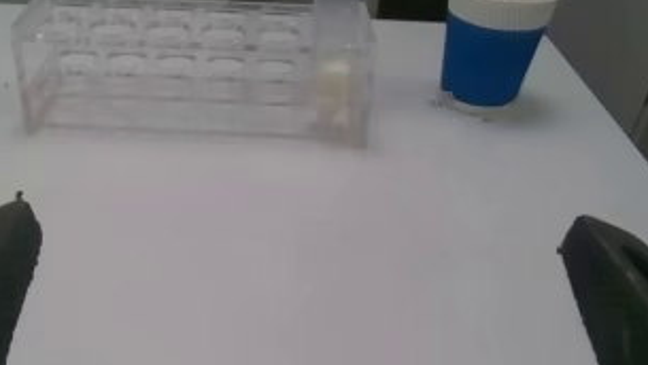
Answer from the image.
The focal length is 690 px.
The distance from the camera to the spot at pixel (209, 200) is seventeen inches.
Measured from the camera, the spot at pixel (160, 287) is fourteen inches away.
The spot at pixel (232, 83) is at a depth of eighteen inches.
From where the picture was taken, the spot at pixel (39, 130) is about nineteen inches away.
